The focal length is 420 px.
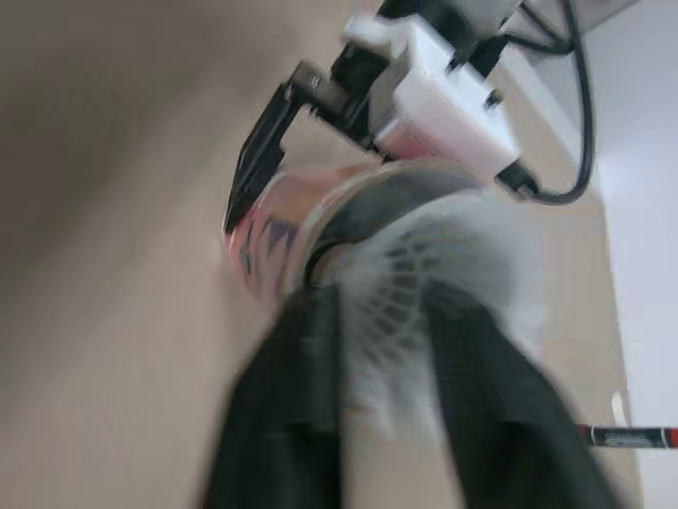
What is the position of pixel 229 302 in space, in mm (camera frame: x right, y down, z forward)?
(-59, 25, 221)

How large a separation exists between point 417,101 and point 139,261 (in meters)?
0.148

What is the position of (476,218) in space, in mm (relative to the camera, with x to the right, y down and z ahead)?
(34, -9, 104)

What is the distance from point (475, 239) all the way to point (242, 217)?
122 mm

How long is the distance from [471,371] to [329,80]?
150 millimetres

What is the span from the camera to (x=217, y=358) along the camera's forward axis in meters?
0.209

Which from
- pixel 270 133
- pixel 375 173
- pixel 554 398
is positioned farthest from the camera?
pixel 270 133

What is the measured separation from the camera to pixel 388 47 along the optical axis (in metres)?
0.165

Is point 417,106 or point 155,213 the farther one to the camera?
point 155,213

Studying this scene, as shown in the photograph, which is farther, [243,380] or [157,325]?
[157,325]

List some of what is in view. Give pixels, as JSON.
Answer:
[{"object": "feathers", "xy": [389, 301]}]

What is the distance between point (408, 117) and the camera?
4.92 inches

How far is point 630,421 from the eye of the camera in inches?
21.67

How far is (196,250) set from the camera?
21.7cm

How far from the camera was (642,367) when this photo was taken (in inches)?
22.49

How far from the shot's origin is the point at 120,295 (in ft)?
0.613

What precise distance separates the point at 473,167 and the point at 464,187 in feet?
0.072

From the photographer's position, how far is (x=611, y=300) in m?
0.644
